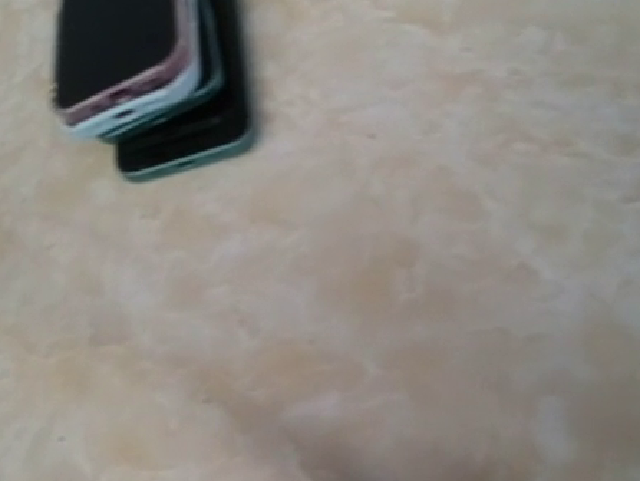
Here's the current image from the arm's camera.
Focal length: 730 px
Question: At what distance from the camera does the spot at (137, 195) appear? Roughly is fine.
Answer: 34 cm

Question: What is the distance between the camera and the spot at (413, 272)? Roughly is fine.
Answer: 29 cm

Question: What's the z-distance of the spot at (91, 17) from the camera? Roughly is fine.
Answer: 35 cm

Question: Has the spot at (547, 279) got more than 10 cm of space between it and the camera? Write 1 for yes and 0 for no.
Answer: 1

